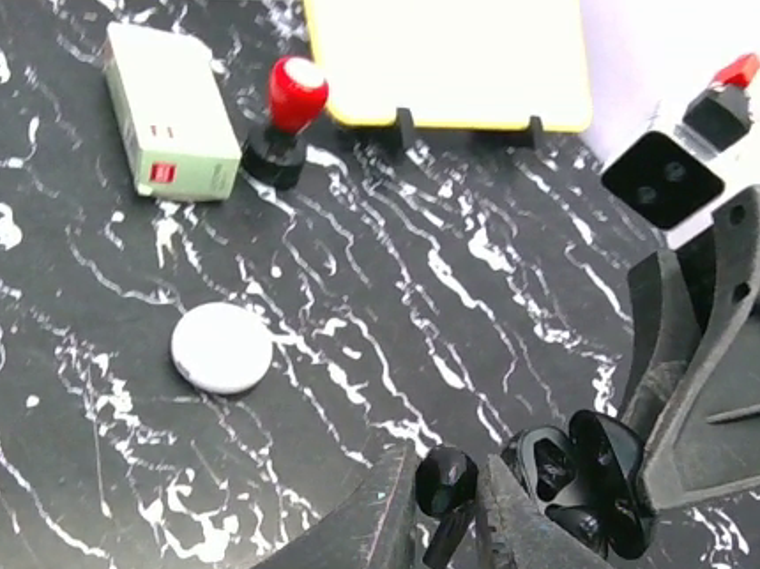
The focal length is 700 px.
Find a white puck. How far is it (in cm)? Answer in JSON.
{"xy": [221, 343], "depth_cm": 35.1}
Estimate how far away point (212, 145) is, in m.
0.393
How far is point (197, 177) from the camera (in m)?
0.398
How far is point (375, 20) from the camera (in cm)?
50.0
